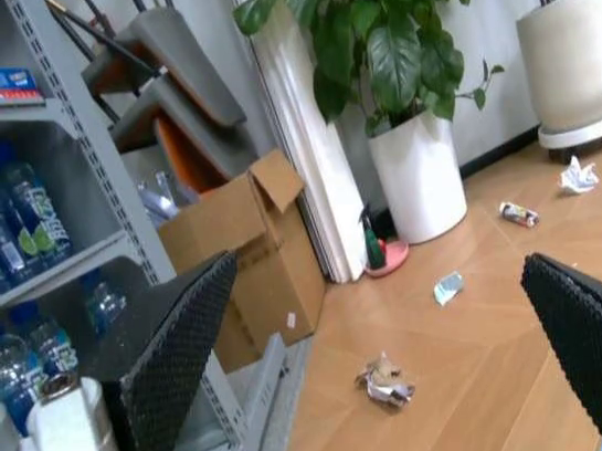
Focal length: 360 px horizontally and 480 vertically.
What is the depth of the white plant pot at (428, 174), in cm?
148.6
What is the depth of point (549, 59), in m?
1.406
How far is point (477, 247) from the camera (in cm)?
132.1
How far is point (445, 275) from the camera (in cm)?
126.0
